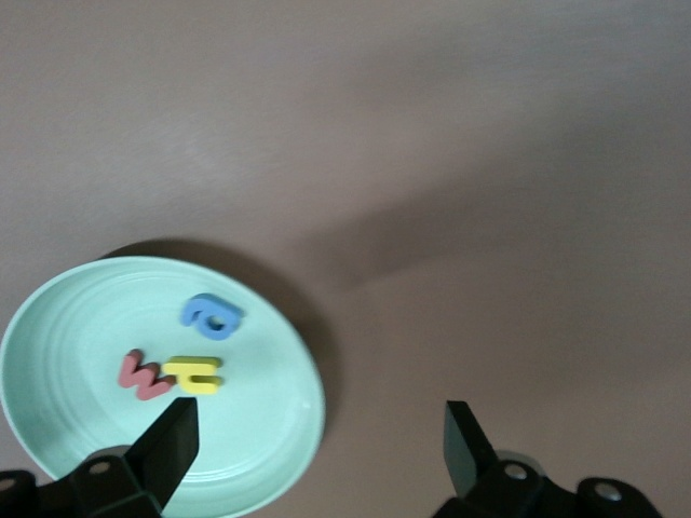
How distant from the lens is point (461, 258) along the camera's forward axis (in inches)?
10.07

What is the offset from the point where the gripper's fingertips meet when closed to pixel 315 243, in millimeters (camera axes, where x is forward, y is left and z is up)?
(88, 10, 74)

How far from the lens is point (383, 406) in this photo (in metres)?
0.29

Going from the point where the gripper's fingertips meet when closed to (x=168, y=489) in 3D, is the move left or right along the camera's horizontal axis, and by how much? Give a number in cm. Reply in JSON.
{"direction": "left", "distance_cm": 4.4}

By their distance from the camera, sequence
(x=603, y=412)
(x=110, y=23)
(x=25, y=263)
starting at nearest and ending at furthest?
(x=110, y=23) → (x=25, y=263) → (x=603, y=412)

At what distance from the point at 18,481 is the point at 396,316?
0.20m

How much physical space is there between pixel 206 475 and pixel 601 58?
0.36 meters

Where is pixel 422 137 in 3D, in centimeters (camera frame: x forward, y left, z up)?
(23.3, -4.1, 7.0)

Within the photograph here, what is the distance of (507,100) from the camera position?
0.23 metres

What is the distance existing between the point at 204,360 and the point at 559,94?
0.26 meters

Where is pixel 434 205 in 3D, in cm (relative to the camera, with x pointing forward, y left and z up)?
(24.5, -5.0, 3.4)

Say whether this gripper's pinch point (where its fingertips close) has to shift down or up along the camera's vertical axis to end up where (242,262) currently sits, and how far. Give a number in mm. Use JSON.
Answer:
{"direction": "up", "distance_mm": 63}

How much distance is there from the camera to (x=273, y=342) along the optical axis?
0.861 feet

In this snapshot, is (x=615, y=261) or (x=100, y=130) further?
(x=615, y=261)

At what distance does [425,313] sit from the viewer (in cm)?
26.8

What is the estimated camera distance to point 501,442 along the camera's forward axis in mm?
301

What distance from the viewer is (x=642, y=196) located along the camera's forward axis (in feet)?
0.80

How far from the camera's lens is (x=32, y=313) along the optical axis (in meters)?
0.24

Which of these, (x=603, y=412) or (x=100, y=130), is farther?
(x=603, y=412)

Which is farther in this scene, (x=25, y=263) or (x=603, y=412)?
(x=603, y=412)

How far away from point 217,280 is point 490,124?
0.18m

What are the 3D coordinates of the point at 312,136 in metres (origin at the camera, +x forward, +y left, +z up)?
(0.233, 0.020, 0.071)

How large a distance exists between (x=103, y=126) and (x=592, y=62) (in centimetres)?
26.8

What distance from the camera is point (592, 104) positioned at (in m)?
0.23

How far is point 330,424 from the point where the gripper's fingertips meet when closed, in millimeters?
141

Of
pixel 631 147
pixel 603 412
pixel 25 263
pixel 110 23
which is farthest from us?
pixel 603 412

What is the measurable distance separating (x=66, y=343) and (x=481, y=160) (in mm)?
280
